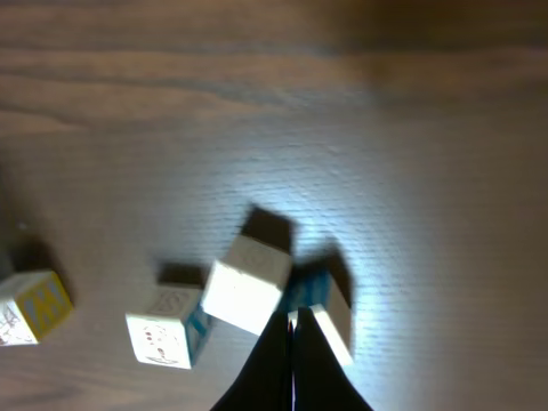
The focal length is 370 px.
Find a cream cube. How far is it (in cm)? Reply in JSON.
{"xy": [168, 329], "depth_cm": 18.0}
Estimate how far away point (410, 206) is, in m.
0.17
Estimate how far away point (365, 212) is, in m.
0.17
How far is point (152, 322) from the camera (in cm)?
18.0
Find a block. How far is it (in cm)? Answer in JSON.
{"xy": [249, 274], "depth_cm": 15.9}
